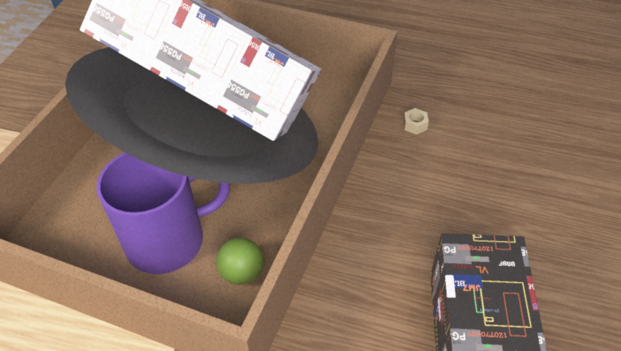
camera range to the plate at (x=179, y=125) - 58 cm
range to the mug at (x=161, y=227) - 52 cm
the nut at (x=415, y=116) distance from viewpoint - 70 cm
